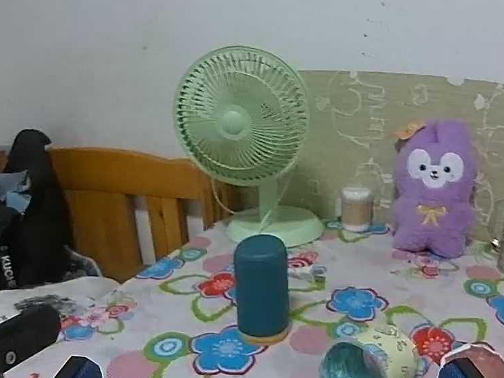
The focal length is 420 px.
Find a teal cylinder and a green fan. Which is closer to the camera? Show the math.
Teal cylinder: pixel (262, 300), depth ≈ 42.2 cm
Green fan: pixel (239, 101), depth ≈ 56.3 cm
Compare the depths: 42.2 < 56.3
Answer: teal cylinder
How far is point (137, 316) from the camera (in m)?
0.50
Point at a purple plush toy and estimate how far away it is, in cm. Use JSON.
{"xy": [434, 162], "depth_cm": 61.1}
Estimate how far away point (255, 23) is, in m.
0.72
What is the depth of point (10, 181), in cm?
102.7
